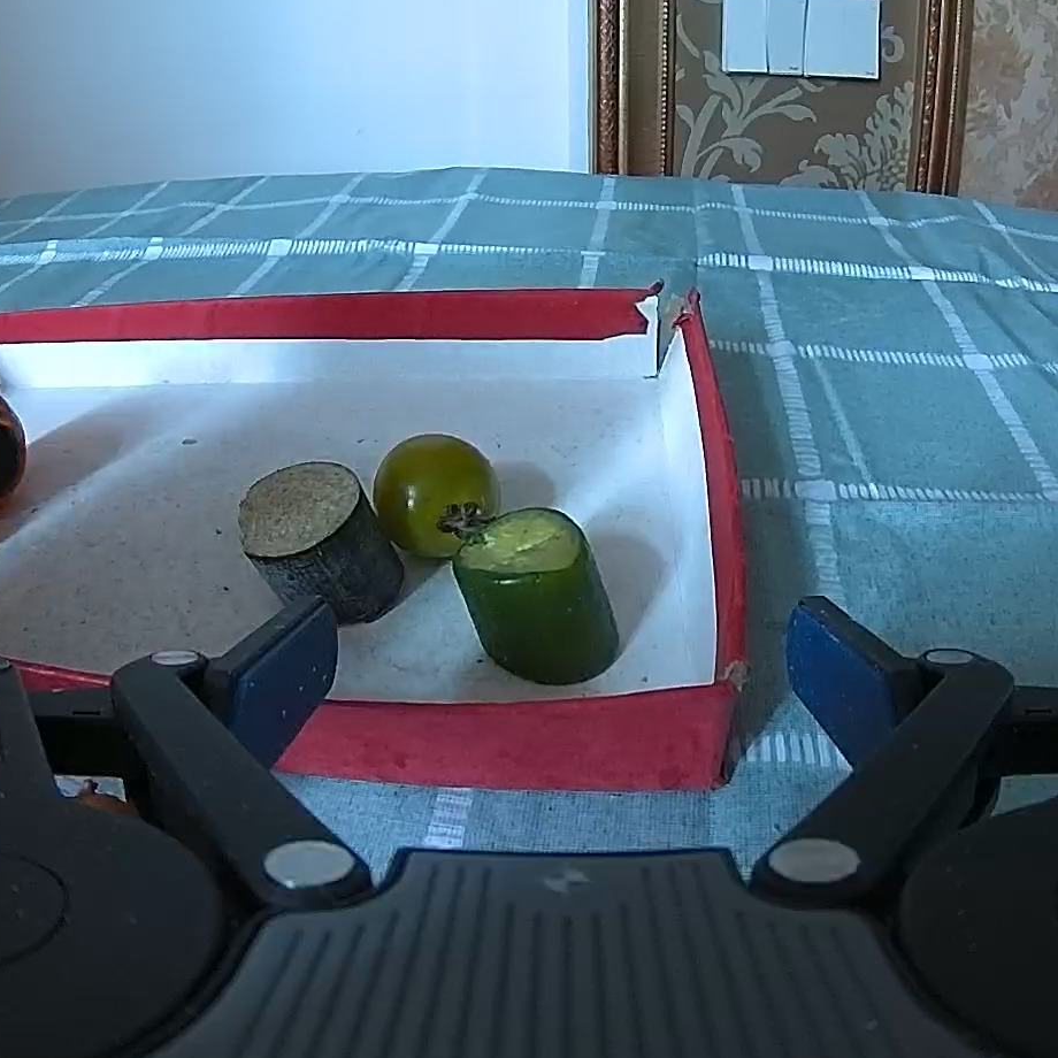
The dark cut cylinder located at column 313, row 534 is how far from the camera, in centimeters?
That's 20 cm.
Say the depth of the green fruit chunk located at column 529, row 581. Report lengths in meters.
I'd say 0.18 m.
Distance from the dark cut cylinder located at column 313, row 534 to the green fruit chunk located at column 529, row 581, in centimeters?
Somewhere around 5 cm.
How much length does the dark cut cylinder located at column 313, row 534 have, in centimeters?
Looks like 4 cm.
